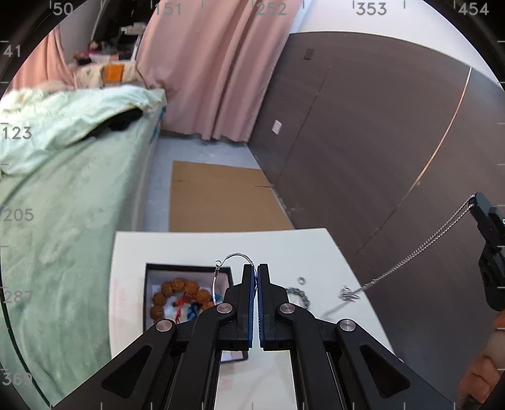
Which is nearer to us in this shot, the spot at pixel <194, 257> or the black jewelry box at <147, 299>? black jewelry box at <147, 299>
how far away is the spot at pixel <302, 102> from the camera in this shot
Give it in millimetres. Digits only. 1023
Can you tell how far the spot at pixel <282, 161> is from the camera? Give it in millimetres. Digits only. 1229
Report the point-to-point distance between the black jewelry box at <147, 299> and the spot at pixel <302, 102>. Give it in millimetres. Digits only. 1244
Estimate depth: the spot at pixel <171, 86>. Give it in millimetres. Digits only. 1100
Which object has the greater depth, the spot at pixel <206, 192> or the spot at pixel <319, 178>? spot at pixel <206, 192>
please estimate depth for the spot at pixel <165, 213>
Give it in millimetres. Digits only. 895
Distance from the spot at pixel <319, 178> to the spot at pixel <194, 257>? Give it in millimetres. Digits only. 821
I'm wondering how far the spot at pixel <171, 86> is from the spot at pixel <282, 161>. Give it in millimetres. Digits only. 1015
